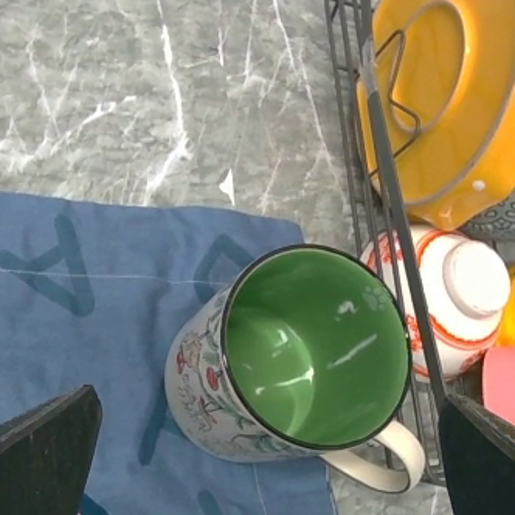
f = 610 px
**Which half of the picture would contain the part of the yellow bowl near [476, 34], left or right, after a flip that keeps the top and bottom edges where they are?**
left

**If the camera pans right, will the yellow bowl near [476, 34] drift toward the middle of the frame?**
yes

